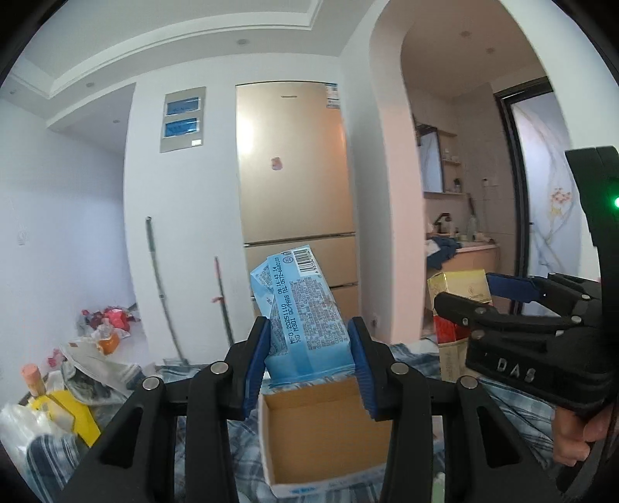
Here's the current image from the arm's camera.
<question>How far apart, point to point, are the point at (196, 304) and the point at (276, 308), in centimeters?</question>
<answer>162.3 centimeters.</answer>
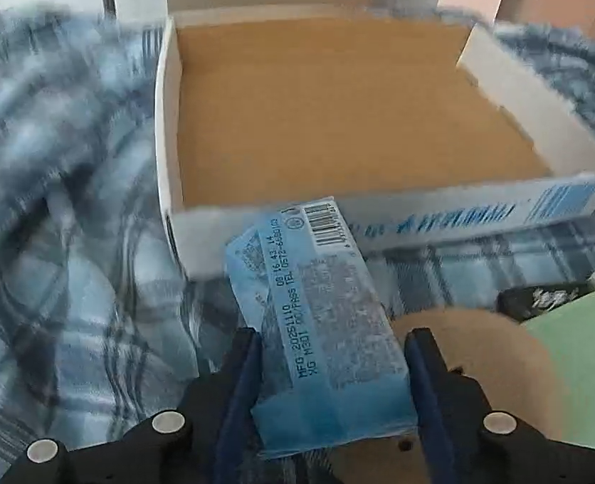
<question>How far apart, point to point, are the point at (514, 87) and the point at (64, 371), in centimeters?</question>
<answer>32.1 centimeters.</answer>
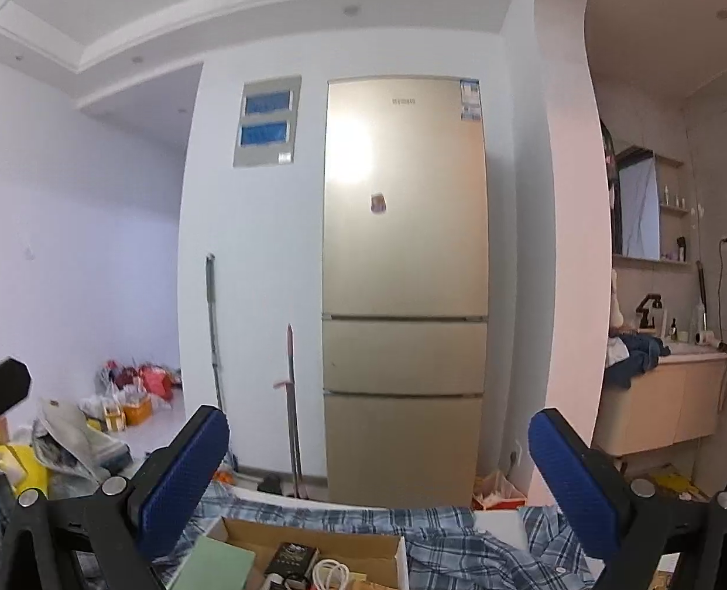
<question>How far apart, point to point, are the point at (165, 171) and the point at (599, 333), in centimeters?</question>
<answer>375.5 centimeters.</answer>
